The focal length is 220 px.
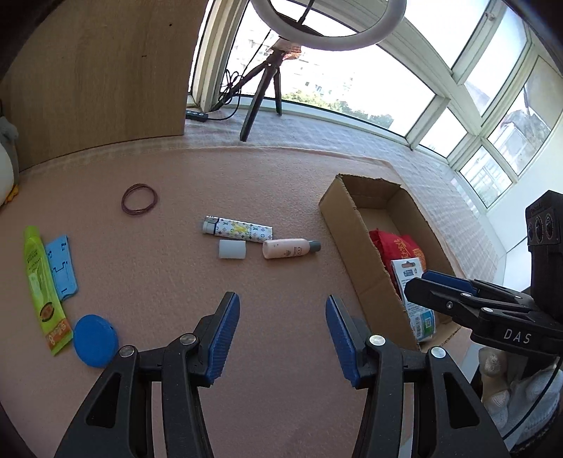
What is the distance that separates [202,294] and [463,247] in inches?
27.66

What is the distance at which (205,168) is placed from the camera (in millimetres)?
299

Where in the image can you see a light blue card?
(62, 268)

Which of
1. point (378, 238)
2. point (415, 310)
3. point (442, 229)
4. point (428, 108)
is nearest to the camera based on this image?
point (415, 310)

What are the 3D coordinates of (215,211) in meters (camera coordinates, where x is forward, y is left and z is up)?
(0.262, 0.085, 0.036)

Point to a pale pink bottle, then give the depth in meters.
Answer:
(290, 248), 0.247 meters

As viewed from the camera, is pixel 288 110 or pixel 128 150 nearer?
pixel 128 150

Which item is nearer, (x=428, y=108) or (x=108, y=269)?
(x=108, y=269)

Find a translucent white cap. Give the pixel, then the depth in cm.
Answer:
[231,249], 22.9 cm

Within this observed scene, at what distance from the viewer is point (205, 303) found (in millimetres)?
197

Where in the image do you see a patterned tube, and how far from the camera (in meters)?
(238, 229), 0.246 meters

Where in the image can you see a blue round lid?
[96, 336]

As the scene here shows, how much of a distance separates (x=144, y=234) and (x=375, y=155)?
613 millimetres

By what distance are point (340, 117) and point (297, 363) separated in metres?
0.706

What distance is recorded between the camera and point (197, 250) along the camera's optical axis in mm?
225

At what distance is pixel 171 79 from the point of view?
0.244 metres

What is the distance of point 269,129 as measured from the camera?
435 millimetres

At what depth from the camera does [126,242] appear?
197 mm

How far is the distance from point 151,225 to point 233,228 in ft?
0.328

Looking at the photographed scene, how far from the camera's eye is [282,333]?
0.206 metres

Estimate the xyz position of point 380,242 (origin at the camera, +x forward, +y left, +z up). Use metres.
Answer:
(0.266, -0.128, -0.002)

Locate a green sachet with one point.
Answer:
(42,289)

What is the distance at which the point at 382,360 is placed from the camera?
6.4 cm
